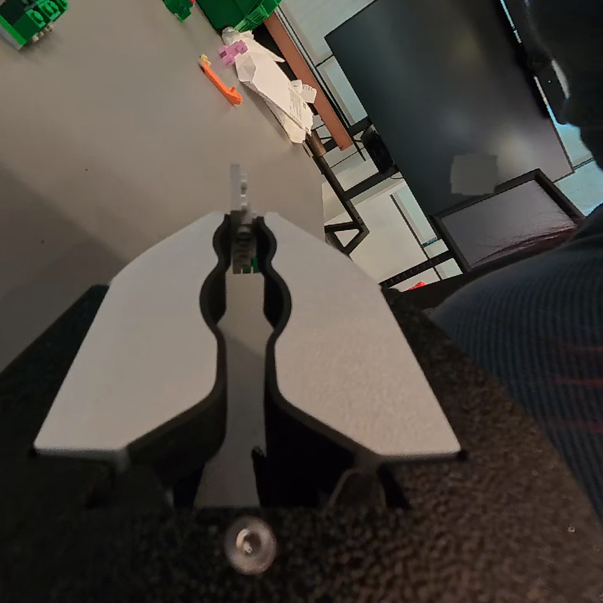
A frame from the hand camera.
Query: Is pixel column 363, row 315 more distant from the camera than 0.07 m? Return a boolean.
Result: true
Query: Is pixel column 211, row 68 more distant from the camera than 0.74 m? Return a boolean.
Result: false
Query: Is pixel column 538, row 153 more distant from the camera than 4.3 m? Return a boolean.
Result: false
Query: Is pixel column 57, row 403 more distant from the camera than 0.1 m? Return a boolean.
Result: false
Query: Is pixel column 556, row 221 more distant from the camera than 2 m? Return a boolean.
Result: false
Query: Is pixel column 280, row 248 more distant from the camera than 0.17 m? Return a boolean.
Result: false
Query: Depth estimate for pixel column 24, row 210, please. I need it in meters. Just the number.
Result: 0.136
